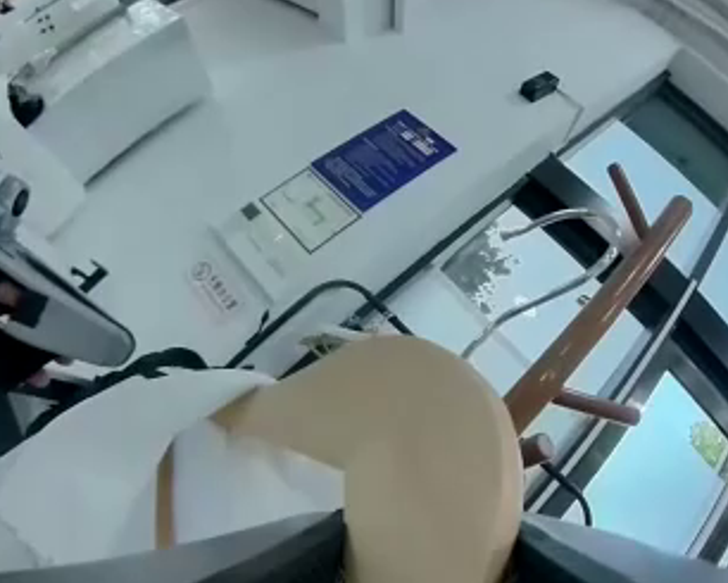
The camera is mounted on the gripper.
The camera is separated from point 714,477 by 101.2cm.
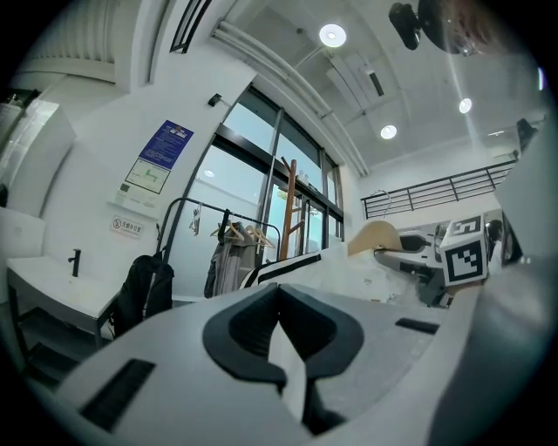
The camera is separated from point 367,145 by 451.0cm.
